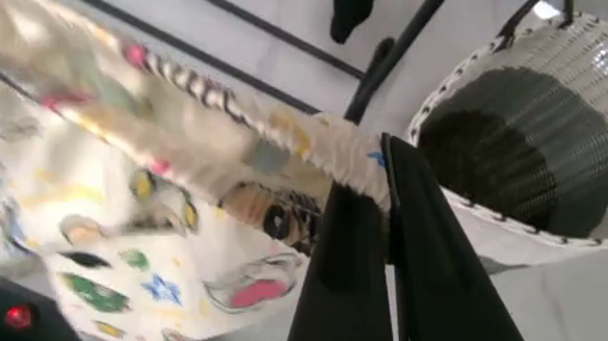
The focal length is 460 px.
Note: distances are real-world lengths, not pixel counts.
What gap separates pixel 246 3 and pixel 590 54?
71.0 centimetres

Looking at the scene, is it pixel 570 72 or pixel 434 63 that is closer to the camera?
pixel 570 72

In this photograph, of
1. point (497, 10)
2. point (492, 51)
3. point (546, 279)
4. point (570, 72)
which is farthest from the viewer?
point (497, 10)

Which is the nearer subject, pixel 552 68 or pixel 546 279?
pixel 552 68

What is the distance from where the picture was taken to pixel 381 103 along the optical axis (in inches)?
40.97

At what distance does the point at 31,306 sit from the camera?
550 mm

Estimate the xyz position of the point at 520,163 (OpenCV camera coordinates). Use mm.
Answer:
(470, -15, 957)

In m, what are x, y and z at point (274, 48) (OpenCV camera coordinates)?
(-0.064, -0.271, 1.016)

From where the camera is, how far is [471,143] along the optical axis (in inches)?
39.03

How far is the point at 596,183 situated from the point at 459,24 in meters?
0.550

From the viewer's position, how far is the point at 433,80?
1085mm

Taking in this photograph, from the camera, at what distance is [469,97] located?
82.9 centimetres

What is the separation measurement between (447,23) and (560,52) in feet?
1.496

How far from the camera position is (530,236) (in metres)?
0.511

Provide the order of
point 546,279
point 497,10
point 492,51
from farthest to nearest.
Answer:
1. point 497,10
2. point 546,279
3. point 492,51

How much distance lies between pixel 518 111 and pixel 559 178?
167mm

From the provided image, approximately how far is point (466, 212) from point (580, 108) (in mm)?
451

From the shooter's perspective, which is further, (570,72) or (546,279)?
(546,279)

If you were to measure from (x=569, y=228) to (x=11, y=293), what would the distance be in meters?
0.832

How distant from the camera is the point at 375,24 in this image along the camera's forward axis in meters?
1.097

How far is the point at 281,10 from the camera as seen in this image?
1051 mm

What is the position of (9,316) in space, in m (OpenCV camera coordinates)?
(-0.332, 0.165, 0.539)

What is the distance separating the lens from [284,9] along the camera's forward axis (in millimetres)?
1054
